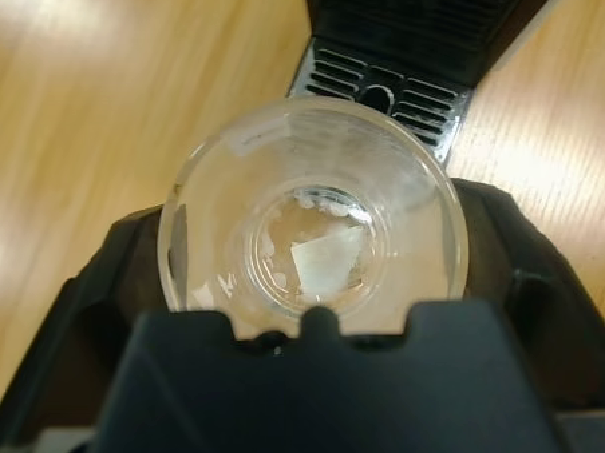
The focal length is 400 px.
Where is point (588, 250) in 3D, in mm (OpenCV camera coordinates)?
(145, 12, 197)

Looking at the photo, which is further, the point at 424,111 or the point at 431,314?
the point at 424,111

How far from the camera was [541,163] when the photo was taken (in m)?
0.203

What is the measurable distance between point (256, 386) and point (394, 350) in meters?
0.018

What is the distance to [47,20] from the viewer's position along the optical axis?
238mm

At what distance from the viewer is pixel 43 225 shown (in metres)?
0.229

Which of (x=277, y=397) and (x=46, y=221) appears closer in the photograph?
(x=277, y=397)

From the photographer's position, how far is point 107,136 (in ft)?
0.750

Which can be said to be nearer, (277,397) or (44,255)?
(277,397)

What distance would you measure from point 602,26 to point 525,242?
0.196 m

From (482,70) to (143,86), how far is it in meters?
0.179

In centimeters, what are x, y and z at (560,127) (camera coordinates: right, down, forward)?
(13.5, -5.2, 20.3)

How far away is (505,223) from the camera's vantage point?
3.60 inches

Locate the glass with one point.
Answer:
(312, 229)

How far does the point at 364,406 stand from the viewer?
45mm

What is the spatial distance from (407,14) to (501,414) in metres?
0.149

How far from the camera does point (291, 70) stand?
0.724 ft

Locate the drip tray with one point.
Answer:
(379, 99)

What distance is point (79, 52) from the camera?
0.768 feet
